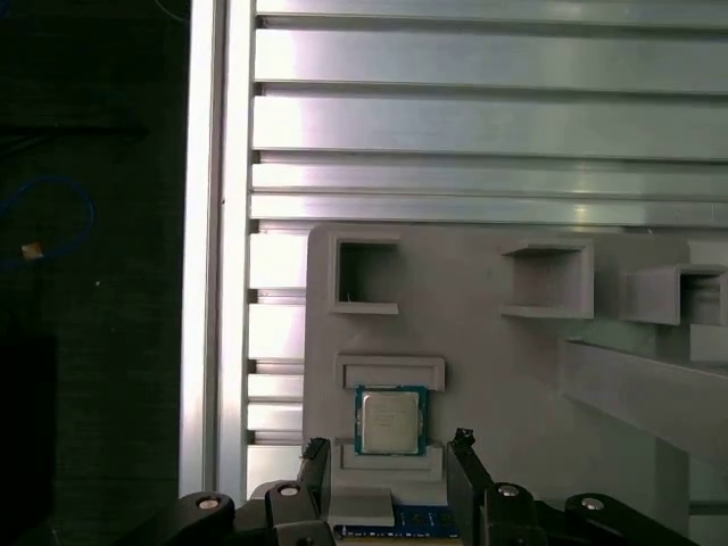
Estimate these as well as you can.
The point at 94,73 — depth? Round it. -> The camera is 112 cm from the point at 94,73.
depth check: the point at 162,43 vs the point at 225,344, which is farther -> The point at 162,43, it's more distant.
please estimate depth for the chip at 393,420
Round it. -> 24 cm from the camera.
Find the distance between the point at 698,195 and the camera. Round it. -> That's 26 cm.
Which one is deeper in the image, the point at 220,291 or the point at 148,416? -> The point at 148,416 lies farther out.
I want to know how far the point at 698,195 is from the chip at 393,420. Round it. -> Straight line: 22 cm.
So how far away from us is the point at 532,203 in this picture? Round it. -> 26 cm.
